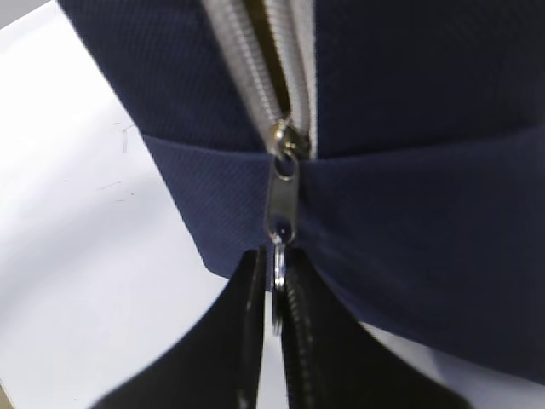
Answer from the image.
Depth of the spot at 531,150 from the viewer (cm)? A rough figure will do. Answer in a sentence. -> The camera is separated from the spot at 531,150 by 9cm.
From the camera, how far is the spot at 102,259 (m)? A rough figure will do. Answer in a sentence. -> The spot at 102,259 is at a depth of 0.24m.
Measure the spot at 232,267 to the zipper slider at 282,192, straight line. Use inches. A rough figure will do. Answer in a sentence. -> The estimated distance from the zipper slider at 282,192 to the spot at 232,267 is 3in.
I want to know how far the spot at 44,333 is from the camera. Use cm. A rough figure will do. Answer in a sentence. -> The spot at 44,333 has a depth from the camera of 21cm.
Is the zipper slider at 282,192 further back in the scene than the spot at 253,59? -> yes
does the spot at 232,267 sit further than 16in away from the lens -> no
